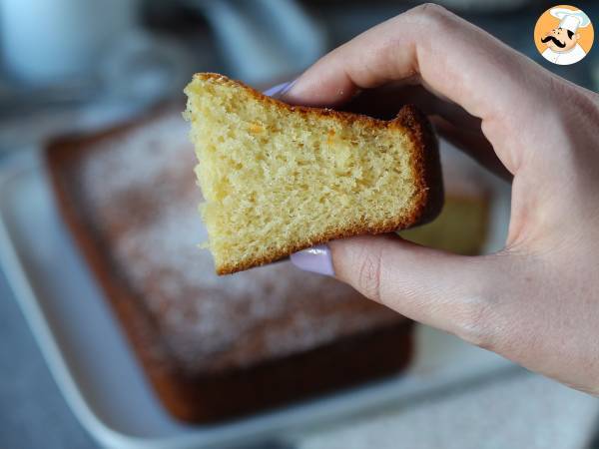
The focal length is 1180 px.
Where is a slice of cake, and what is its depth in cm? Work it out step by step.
Position in the image: (302, 173)
Opposite edges: (199, 165), (440, 183)
Apparent size = √((440 − 199)² + (183 − 165)²) = 242 px
Physical size ≈ 6.8 cm
Distance = focal length × physical size ÷ apparent size = 1180 × 6.8 ÷ 242 = 33.2 cm
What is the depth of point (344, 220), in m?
0.334
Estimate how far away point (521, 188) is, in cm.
31.1
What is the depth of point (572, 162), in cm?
30.3
